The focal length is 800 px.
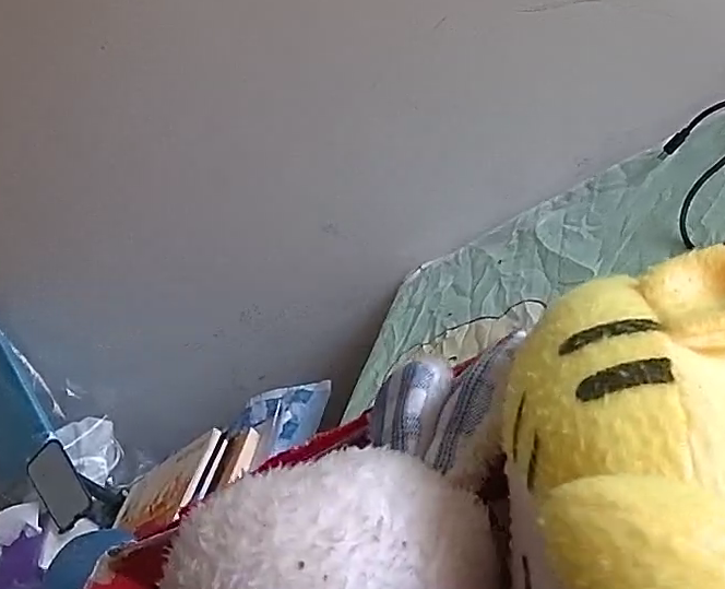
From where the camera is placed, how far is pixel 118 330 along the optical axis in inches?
33.87

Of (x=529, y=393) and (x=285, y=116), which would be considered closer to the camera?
(x=529, y=393)

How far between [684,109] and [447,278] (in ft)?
0.756

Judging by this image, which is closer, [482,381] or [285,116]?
[482,381]

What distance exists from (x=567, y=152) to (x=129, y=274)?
446 mm

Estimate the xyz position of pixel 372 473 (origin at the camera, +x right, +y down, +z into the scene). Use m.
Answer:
(0.002, 0.032, 0.143)

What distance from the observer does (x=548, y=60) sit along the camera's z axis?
1.900 feet

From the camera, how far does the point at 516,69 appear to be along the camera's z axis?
0.590 m

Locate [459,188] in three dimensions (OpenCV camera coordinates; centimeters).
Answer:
(7.8, -8.8, 66.2)

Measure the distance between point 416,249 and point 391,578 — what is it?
587mm

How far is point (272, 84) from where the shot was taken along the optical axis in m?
0.651

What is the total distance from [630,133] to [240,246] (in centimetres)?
36.3

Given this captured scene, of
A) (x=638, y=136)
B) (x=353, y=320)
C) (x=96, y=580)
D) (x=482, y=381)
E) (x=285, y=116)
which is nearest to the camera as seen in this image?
(x=482, y=381)

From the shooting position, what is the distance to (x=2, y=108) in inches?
28.64

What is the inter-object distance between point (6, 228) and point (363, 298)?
0.395 m

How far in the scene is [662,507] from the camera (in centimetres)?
10.8

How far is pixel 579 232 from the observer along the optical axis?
56.1 centimetres

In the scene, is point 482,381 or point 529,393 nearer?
point 529,393

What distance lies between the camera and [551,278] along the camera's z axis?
0.537 m

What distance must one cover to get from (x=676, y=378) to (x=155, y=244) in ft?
2.296

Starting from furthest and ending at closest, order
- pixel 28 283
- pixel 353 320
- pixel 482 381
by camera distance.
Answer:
pixel 28 283, pixel 353 320, pixel 482 381

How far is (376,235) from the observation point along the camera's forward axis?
0.710 metres

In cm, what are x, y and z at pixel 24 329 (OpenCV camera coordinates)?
(-39.4, 2.9, 90.2)
